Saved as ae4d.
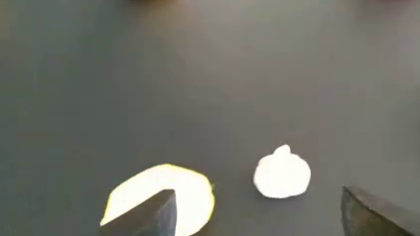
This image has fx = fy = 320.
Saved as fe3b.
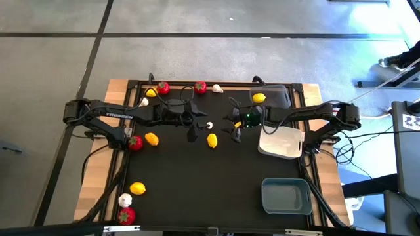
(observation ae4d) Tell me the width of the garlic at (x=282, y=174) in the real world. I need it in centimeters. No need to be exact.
4 centimetres
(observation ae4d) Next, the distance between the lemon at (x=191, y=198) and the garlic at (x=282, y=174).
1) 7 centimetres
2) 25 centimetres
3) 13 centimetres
1) 7 centimetres
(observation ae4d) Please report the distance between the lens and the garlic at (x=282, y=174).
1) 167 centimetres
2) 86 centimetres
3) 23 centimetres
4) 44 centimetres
3) 23 centimetres
